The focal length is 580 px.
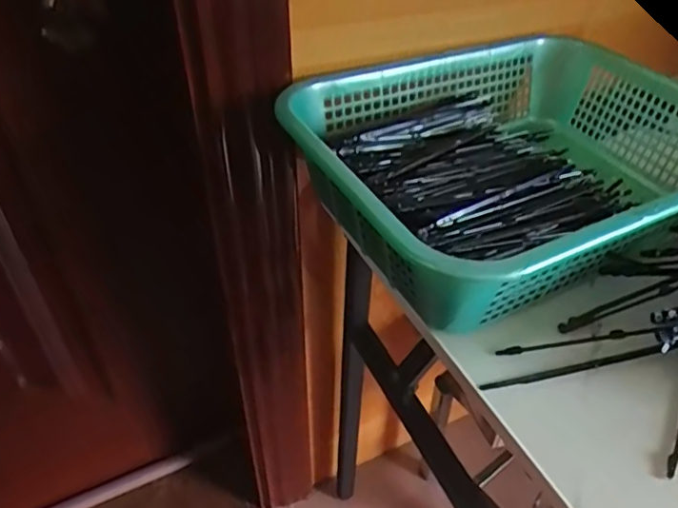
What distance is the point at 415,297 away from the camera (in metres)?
0.443

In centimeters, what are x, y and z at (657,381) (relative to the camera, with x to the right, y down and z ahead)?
(23.2, 9.2, 40.6)

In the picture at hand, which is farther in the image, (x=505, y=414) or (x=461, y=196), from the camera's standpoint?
(x=461, y=196)

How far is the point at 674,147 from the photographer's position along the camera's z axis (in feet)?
1.884

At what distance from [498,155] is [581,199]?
3.82 inches

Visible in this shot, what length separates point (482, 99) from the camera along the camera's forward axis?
0.647 meters

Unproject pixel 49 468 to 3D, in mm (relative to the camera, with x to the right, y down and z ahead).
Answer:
(-493, 368, 1026)

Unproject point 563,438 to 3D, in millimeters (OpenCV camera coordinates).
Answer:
(151, 124, 379)

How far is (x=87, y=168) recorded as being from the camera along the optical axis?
0.887m

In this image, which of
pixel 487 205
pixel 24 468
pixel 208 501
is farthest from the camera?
pixel 208 501

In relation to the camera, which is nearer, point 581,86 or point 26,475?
point 581,86

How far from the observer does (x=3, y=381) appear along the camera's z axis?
0.873m

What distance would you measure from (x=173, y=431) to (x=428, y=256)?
4.148ft

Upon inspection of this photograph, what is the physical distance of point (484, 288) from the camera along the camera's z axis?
39.2 cm

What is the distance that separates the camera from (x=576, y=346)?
43.0cm

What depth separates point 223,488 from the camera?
112.0cm

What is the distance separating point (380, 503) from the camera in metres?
1.082

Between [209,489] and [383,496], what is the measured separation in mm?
330

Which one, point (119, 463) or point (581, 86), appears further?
point (119, 463)

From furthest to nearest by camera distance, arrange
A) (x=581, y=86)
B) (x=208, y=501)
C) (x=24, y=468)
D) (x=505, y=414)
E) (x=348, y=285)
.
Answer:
(x=208, y=501)
(x=24, y=468)
(x=348, y=285)
(x=581, y=86)
(x=505, y=414)

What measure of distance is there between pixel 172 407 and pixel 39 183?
0.735 metres

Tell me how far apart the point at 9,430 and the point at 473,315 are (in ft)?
2.769

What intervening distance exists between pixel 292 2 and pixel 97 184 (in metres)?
0.562
